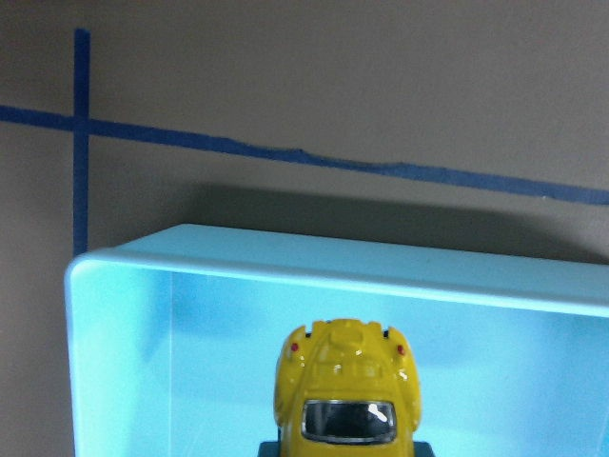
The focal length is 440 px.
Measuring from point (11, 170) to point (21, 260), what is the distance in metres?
0.062

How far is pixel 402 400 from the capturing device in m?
0.138

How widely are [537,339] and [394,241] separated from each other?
0.114m

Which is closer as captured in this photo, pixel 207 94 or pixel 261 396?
pixel 207 94

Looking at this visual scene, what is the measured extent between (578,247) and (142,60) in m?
0.293

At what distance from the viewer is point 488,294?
18.0cm

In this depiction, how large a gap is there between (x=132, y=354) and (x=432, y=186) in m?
0.207

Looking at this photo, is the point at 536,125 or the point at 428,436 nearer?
the point at 536,125

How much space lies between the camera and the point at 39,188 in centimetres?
29.2

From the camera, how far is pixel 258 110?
270 millimetres

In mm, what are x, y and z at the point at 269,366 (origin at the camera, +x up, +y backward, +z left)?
(-96, -305, 25)

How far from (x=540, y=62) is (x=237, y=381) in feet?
0.919

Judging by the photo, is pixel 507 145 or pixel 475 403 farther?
pixel 475 403

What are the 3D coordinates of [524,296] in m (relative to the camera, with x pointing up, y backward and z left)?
(-0.029, -0.181, -0.090)

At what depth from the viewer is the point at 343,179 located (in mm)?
275

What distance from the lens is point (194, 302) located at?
11.80 inches

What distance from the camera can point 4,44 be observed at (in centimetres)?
27.3

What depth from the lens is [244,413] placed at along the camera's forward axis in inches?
12.43

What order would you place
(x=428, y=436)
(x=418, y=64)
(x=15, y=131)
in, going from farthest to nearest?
(x=428, y=436) → (x=15, y=131) → (x=418, y=64)

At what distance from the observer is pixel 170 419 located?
32.2cm

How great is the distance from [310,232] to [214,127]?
0.090 meters

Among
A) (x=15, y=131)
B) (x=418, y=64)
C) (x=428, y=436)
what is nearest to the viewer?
(x=418, y=64)

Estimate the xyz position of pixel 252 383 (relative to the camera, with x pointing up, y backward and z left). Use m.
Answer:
(-0.110, -0.310, 0.037)
